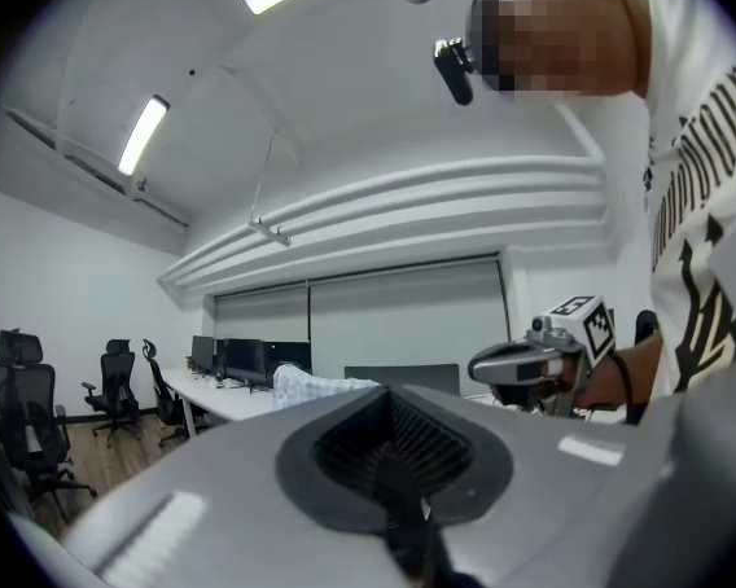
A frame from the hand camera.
nearest to cam (the spot at pixel x=448, y=210|the spot at pixel x=416, y=275)	spot at pixel x=448, y=210
closest between the spot at pixel x=471, y=218 and the spot at pixel x=356, y=137	spot at pixel x=471, y=218
the spot at pixel x=512, y=244 z-depth (feet)	4
greater camera distance (the spot at pixel x=401, y=131, the spot at pixel x=283, y=159)	spot at pixel x=283, y=159
